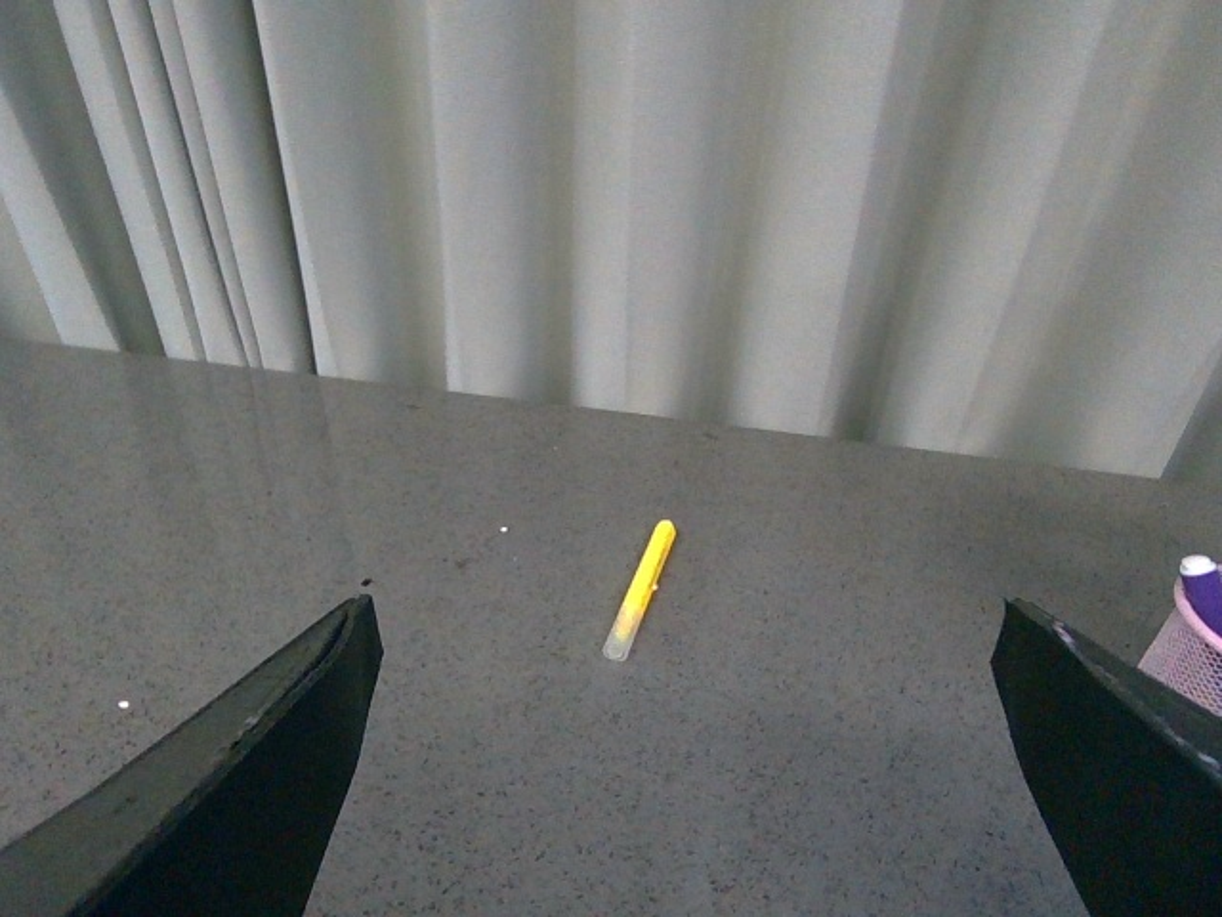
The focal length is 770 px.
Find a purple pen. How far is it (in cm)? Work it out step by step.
Position in the image: (1198, 572)
Opposite edges: (1200, 556), (1200, 618)
Size in pixels = 618 - 556 = 62 px
Physical size: about 3.1 cm
Distance from the camera = focal length * physical size / size in pixels = 770 * 3.1 / 62 = 38.5 cm
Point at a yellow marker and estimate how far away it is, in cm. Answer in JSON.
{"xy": [642, 587], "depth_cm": 49.3}
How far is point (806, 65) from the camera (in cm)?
53.8
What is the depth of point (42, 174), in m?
0.695
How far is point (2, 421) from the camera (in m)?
0.659
